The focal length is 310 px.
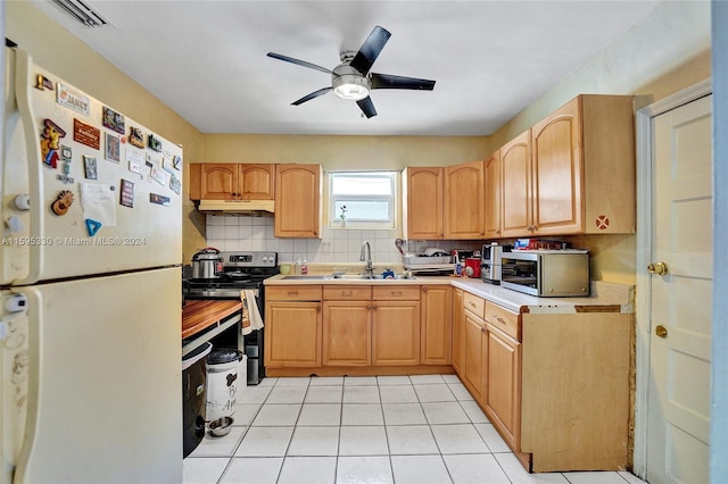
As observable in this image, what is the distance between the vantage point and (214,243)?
11.3ft

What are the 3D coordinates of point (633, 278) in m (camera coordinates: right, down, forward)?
(1.49, 0.21, 1.70)

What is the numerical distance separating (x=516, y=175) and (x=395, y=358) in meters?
1.89

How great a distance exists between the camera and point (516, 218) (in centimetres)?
237

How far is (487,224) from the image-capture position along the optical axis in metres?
2.94

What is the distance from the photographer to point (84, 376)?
92cm

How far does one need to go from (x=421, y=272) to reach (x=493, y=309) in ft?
4.09

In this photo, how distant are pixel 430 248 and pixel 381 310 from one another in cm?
104

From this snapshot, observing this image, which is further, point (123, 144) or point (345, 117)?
point (345, 117)

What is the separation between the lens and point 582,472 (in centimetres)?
168

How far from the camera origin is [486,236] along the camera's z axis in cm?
295

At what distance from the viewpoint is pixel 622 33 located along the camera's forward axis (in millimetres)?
1782

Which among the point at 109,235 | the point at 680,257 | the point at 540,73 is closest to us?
the point at 109,235

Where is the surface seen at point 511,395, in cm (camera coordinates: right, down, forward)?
(85, 89, 176)

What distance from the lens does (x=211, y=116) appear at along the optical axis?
117 inches

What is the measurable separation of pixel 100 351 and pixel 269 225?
8.41 feet

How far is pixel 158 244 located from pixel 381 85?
1.58 metres

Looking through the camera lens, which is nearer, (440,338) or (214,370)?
(214,370)

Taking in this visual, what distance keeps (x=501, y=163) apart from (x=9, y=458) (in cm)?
302

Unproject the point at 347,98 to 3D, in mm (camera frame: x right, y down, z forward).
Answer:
(-110, -960, 2037)

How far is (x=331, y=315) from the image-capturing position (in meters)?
2.83

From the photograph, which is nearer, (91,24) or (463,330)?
(91,24)

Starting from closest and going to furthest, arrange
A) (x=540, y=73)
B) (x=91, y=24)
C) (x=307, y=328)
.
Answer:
(x=91, y=24)
(x=540, y=73)
(x=307, y=328)
